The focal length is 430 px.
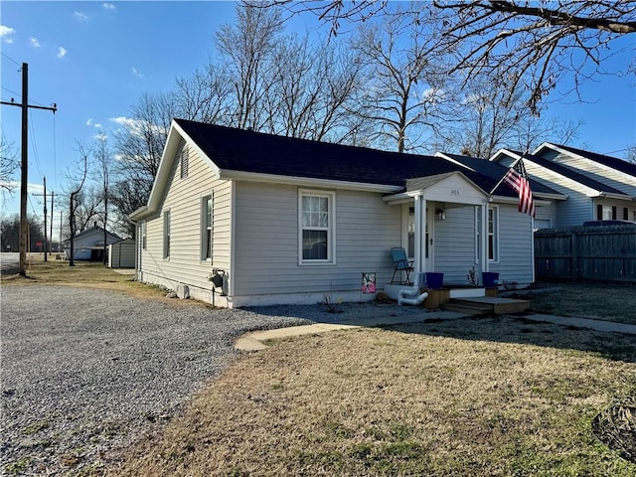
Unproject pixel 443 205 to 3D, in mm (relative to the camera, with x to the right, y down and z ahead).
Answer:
(3382, -896, 11609)

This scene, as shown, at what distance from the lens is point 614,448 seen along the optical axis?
2.84m

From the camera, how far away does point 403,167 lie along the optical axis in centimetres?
1283

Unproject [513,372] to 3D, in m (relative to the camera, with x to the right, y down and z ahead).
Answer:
(2.03, 1.39, 4.48)

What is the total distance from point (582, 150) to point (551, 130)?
11484 mm

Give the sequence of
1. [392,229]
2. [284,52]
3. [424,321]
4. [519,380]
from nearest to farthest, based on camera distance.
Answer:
[519,380] < [424,321] < [392,229] < [284,52]

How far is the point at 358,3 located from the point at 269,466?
11.7 feet

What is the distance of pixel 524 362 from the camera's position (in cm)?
486

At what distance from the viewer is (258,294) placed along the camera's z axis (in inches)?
358

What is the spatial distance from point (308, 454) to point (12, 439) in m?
2.10

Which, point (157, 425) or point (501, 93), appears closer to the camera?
point (157, 425)

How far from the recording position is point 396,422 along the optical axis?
10.5 feet

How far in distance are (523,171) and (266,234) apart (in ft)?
19.9

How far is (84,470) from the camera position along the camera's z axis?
2.61 m

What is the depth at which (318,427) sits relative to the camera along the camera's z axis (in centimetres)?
313

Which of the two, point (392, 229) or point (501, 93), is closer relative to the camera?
point (501, 93)

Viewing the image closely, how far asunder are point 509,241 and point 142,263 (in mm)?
13903

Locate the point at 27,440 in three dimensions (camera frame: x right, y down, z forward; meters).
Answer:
(-2.03, 1.41, 3.02)

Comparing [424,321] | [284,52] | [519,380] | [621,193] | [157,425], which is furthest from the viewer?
[284,52]

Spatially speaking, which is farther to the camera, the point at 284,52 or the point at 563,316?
the point at 284,52

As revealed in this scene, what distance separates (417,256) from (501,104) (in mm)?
5449

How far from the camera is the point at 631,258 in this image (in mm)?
13523

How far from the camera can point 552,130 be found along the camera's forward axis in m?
14.6
